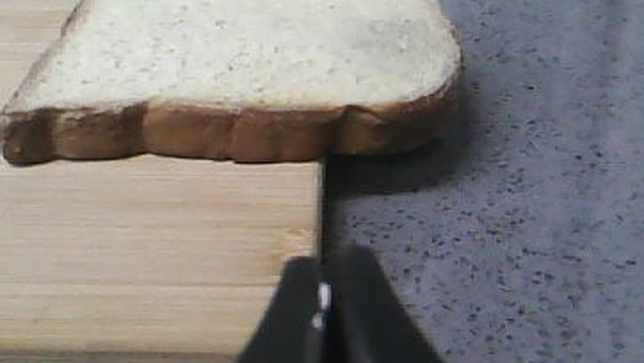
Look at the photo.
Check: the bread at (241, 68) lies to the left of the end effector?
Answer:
yes
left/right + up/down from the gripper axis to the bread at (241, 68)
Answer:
left: 3.0 cm, down: 2.4 cm
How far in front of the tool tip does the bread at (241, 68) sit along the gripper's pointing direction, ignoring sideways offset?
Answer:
about 16.4 cm
